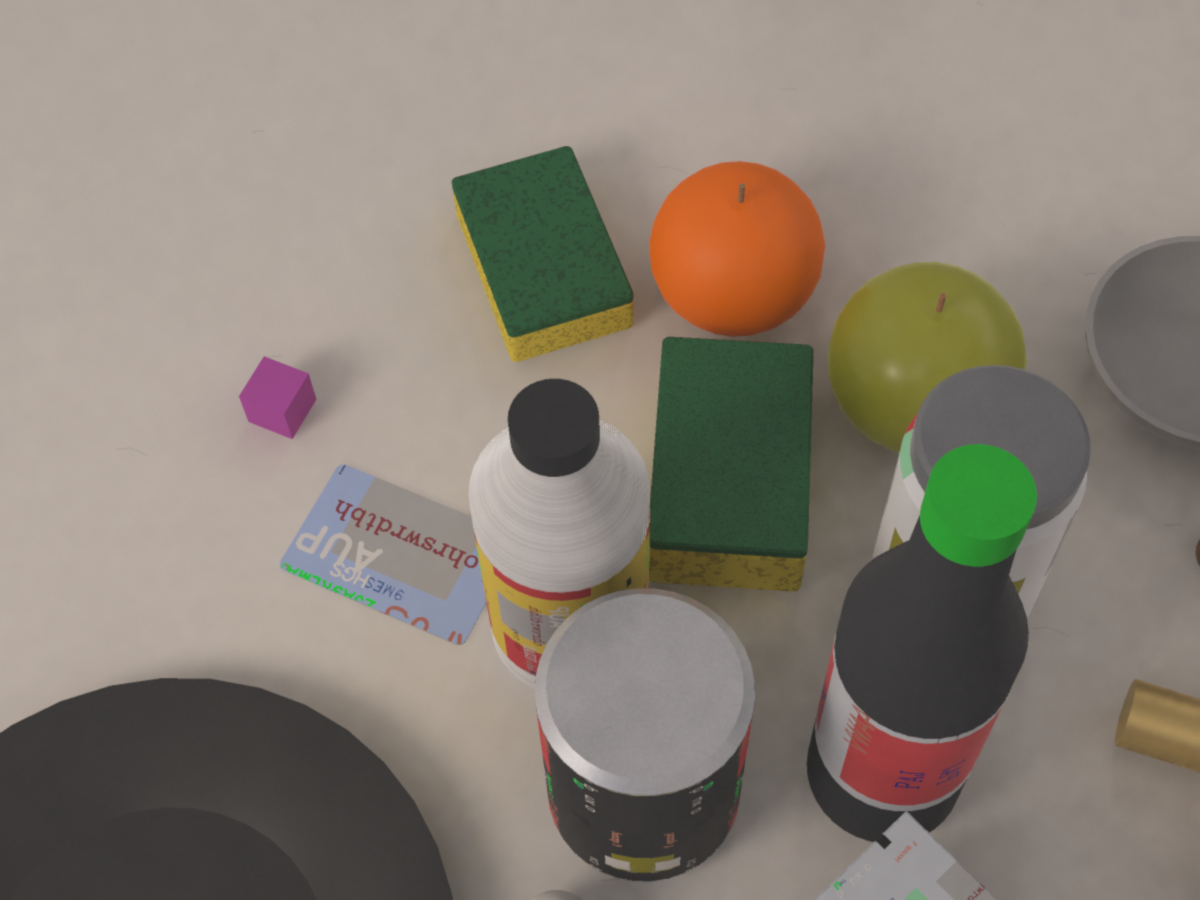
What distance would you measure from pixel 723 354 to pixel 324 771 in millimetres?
233

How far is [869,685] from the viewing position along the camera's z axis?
0.580 m

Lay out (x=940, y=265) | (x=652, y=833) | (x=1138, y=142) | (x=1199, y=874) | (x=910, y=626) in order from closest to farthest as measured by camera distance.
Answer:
(x=910, y=626) < (x=652, y=833) < (x=1199, y=874) < (x=940, y=265) < (x=1138, y=142)

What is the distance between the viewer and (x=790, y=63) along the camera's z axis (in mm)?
881

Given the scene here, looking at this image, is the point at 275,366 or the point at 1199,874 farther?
the point at 275,366

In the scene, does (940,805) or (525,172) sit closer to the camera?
(940,805)

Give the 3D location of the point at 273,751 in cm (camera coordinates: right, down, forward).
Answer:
(-12.6, 11.6, 70.4)

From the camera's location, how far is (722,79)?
877 millimetres

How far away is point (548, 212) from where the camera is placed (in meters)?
0.807

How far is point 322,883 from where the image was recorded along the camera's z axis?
26.97 inches

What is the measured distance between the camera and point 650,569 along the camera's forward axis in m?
0.737

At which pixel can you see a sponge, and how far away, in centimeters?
(543,253), 79.7 centimeters

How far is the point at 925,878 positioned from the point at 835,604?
15.3 centimetres

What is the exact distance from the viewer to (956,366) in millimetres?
716

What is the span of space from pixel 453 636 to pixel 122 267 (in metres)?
0.241

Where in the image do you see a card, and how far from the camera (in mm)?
(392, 554), 756 mm

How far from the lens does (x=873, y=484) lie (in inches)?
30.28

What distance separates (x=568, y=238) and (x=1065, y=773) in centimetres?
30.6

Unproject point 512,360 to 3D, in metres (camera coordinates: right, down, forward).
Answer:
(-0.038, -0.039, 0.799)
